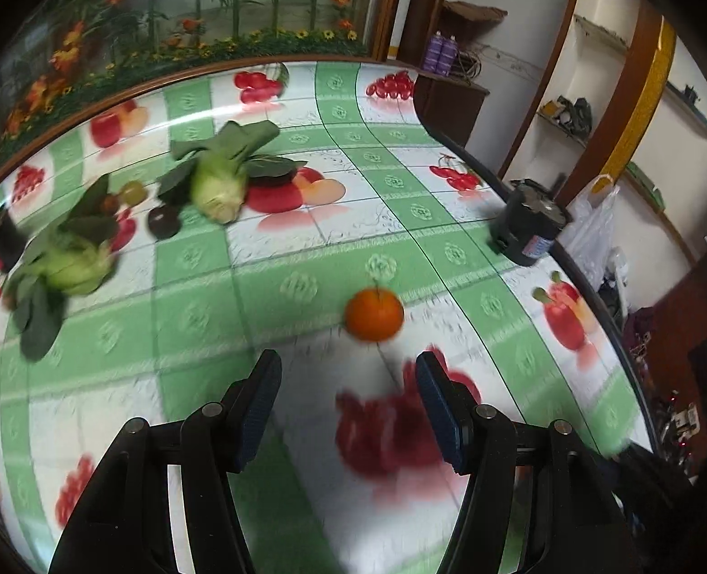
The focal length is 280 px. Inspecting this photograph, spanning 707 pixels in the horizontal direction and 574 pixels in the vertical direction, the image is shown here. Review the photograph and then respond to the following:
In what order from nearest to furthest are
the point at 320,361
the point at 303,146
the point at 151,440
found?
1. the point at 151,440
2. the point at 320,361
3. the point at 303,146

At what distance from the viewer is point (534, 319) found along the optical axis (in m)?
0.191

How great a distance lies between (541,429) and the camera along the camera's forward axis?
6.6 centimetres

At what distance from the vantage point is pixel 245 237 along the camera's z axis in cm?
19.1

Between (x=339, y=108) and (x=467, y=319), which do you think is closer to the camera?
(x=467, y=319)

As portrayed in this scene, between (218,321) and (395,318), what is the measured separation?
0.101m

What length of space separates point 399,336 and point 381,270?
0.166ft

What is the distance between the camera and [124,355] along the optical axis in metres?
0.123

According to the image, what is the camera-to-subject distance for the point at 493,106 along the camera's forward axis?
1116 millimetres

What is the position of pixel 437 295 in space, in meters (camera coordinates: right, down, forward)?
(0.058, 0.006, 0.187)

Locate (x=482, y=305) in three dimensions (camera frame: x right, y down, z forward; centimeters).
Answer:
(9.5, 1.4, 18.9)

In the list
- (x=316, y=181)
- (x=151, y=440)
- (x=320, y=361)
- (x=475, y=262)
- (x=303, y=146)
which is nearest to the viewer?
(x=151, y=440)

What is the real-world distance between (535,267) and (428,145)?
21.9 cm

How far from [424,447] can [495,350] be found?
0.271 feet

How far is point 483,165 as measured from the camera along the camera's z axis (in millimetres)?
313

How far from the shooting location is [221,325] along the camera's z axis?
14.9 cm

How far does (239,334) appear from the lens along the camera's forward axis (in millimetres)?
148

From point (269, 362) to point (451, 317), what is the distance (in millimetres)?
125

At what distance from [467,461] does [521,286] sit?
0.191 m

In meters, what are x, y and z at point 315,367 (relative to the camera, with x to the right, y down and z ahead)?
(-0.021, 0.043, 0.145)

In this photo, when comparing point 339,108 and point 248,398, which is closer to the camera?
point 248,398

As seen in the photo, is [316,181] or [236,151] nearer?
[236,151]

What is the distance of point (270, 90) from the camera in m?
0.281
